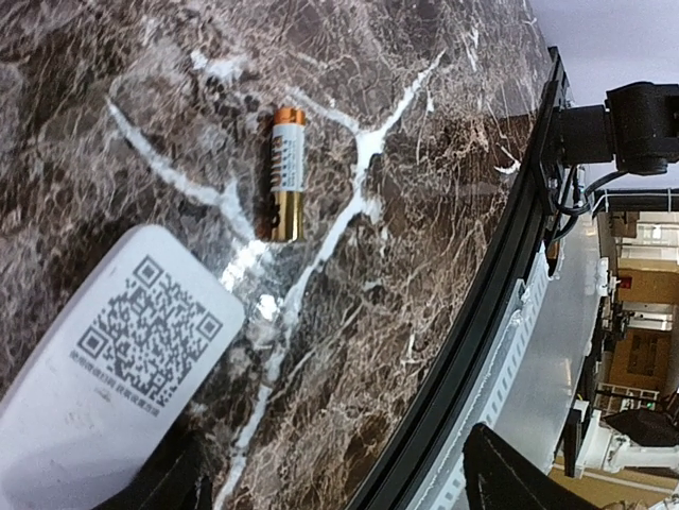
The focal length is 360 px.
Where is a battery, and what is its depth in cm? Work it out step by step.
Position in the image: (289, 119)
Edges: (286, 240), (288, 107)
Span in the image = √((288 − 286)² + (240 − 107)²) = 133 px
True span ≈ 4.2 cm
Depth = focal length × true span ÷ span in the image = 360 × 4.2 ÷ 133 = 11.4 cm
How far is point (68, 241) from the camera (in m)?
0.076
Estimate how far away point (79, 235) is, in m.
0.077
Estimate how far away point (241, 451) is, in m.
0.110
